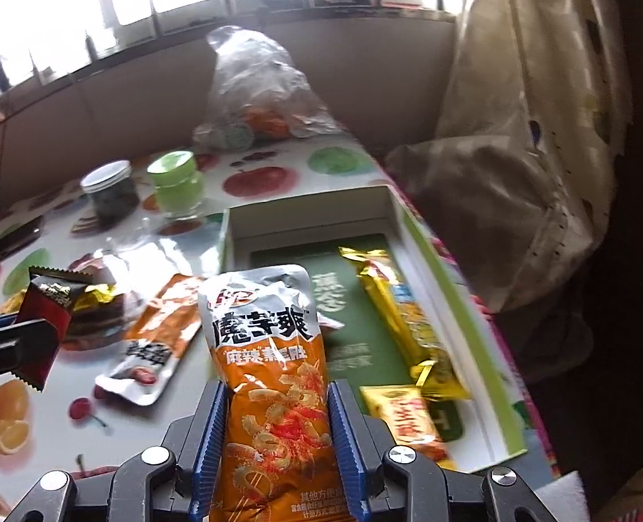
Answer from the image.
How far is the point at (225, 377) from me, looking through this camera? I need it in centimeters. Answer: ~11.2 cm
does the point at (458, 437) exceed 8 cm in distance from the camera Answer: yes
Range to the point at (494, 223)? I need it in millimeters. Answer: ~523 mm
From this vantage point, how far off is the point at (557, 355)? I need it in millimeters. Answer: ~539 mm
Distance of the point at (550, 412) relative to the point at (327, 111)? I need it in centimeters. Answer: ~77.1 cm
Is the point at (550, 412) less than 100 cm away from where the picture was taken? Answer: yes
